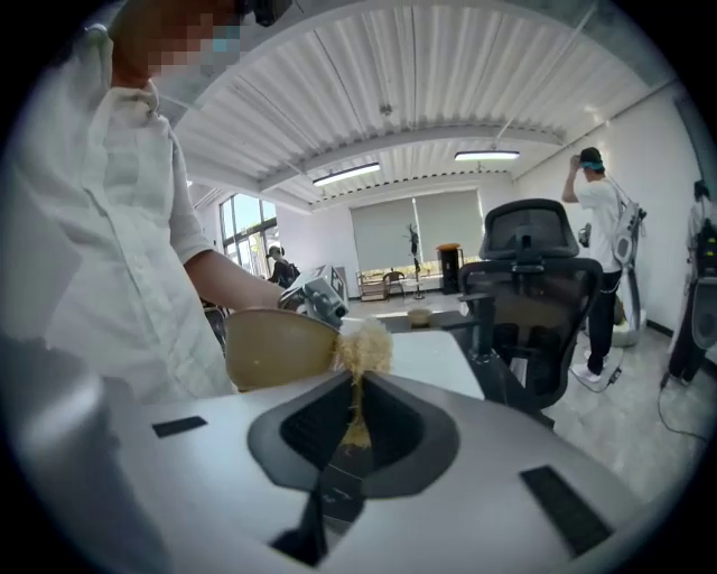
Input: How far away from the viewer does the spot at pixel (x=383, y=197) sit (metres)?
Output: 4.000 m.
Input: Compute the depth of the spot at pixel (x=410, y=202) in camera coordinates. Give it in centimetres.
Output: 391.5 cm.
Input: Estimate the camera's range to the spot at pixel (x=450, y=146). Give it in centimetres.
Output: 230.1 cm.
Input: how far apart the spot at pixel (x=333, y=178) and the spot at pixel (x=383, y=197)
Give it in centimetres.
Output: 174.4 cm.
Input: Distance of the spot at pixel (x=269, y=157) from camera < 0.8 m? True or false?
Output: False.
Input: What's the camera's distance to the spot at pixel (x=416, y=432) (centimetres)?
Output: 5.6 cm.
